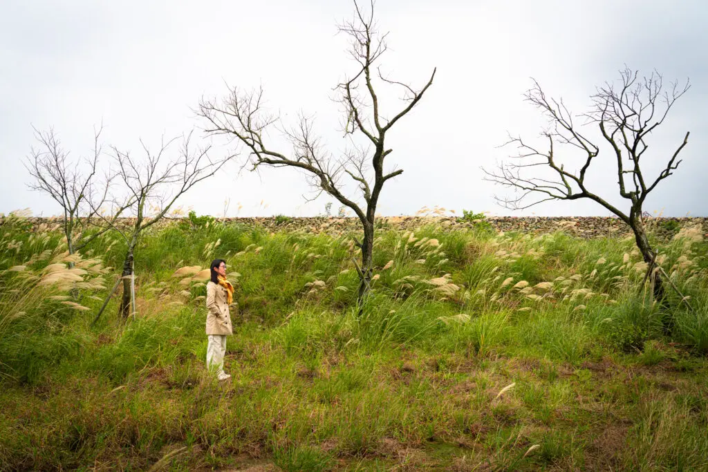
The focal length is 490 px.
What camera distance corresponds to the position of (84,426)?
4.26 m

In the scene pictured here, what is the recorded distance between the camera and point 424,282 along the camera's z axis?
8992mm

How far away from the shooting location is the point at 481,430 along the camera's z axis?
4.89 metres

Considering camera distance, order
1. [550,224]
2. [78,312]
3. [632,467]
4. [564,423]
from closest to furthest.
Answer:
[632,467] < [564,423] < [78,312] < [550,224]

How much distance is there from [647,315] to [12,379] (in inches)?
354

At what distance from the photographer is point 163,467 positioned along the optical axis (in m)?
3.88

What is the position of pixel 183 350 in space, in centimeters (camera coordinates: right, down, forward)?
(-245, 164, 702)

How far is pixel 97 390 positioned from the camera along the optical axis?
17.0ft

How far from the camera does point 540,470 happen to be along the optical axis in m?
4.17

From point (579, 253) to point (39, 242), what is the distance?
12.1 meters

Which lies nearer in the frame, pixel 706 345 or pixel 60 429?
pixel 60 429

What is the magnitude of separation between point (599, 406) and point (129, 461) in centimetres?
481

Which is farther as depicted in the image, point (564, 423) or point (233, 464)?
point (564, 423)

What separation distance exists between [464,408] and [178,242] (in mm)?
8418

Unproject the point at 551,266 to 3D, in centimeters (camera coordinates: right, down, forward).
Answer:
(441, 68, 1095)

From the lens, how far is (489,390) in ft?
18.3

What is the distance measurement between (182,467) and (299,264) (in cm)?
630

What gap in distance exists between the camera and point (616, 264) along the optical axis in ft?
34.0

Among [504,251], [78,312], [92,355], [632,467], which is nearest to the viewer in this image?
[632,467]

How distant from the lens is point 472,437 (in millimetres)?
4777

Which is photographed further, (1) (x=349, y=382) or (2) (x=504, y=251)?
(2) (x=504, y=251)

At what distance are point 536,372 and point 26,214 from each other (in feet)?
35.8

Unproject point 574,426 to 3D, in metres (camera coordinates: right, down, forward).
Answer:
(2.32, 2.00, 5.16)
